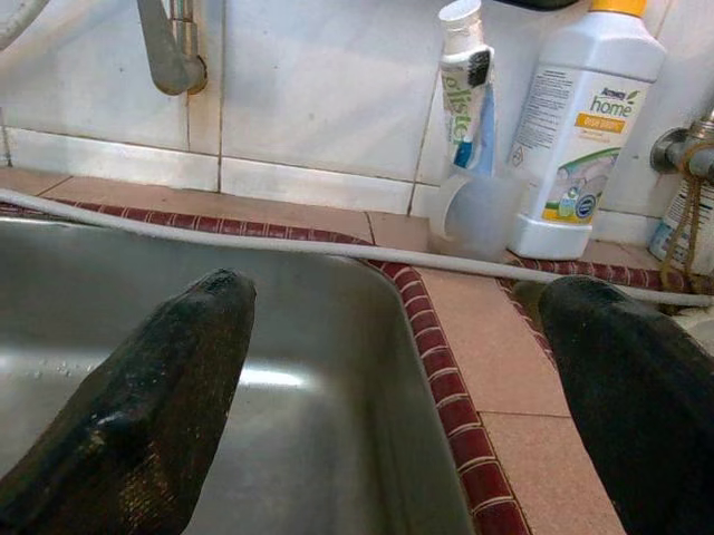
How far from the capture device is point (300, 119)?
42.0 centimetres

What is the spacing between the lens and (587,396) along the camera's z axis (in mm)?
83

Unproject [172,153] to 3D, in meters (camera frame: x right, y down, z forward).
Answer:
(-0.174, -0.102, 0.422)

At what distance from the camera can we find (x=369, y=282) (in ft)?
1.184

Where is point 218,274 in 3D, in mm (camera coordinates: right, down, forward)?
(-29, 3, 95)

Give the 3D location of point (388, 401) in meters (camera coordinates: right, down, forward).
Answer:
(0.022, 0.098, 0.311)

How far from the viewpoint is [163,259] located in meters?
0.369

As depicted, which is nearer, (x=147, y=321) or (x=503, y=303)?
(x=147, y=321)

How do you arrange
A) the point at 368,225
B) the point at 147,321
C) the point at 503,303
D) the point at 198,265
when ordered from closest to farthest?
the point at 147,321
the point at 503,303
the point at 198,265
the point at 368,225

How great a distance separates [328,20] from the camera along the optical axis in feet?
1.266

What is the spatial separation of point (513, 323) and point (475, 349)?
51mm

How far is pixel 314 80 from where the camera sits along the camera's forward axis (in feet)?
1.331

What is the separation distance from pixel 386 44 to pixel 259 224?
196mm

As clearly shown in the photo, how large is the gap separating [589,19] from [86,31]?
41.1cm

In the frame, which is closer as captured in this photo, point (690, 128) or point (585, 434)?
point (585, 434)

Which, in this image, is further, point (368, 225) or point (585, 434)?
point (368, 225)

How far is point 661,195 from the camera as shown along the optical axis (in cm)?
47.5

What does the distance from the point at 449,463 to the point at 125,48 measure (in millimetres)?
406

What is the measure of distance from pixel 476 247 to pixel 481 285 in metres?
0.035

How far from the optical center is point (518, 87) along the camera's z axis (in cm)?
42.0

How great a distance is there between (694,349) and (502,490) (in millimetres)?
144

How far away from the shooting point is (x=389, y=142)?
43.6cm

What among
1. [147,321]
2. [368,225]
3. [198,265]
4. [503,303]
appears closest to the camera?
[147,321]
